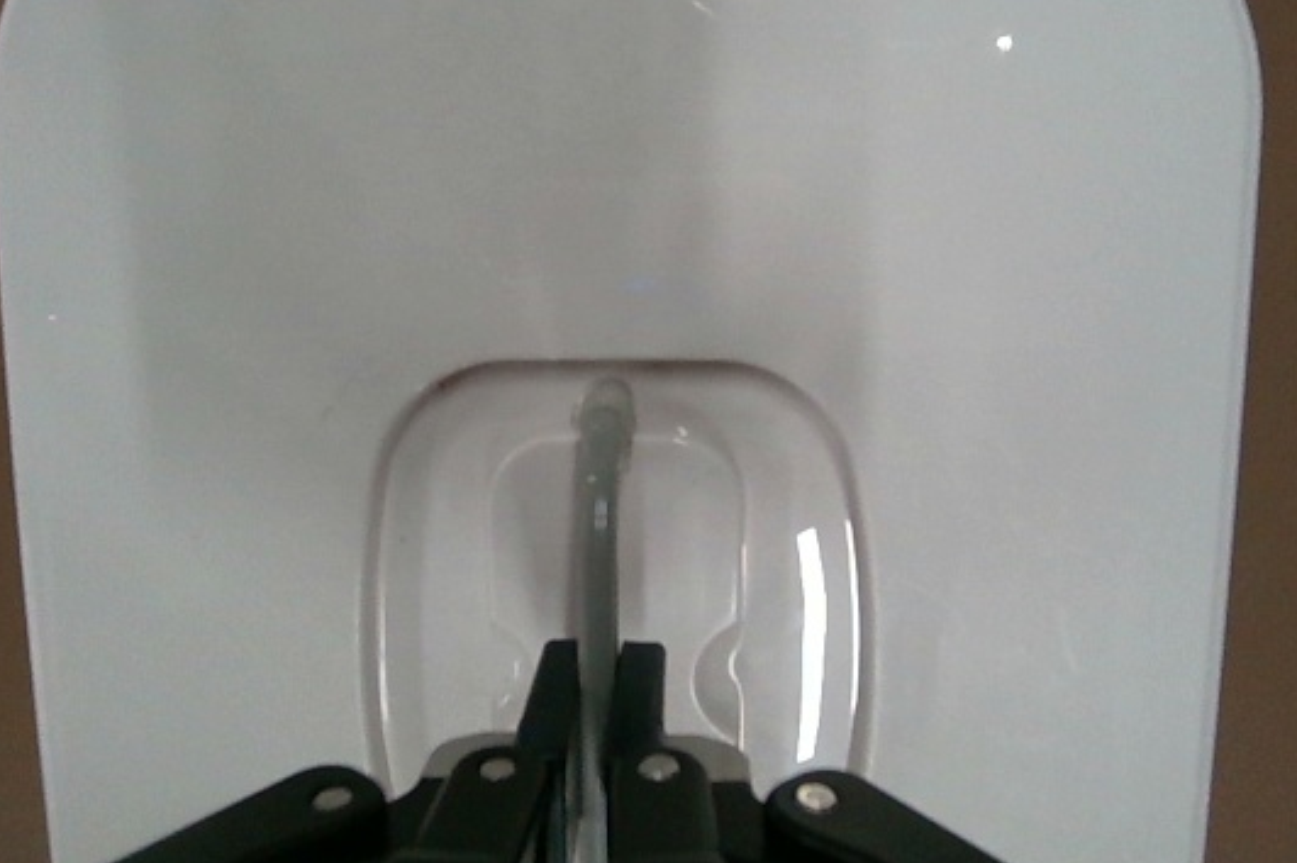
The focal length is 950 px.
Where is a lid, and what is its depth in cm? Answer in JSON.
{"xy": [971, 266], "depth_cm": 17.1}
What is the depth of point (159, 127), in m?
0.17
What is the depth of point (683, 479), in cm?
18.1
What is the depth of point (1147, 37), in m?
0.17
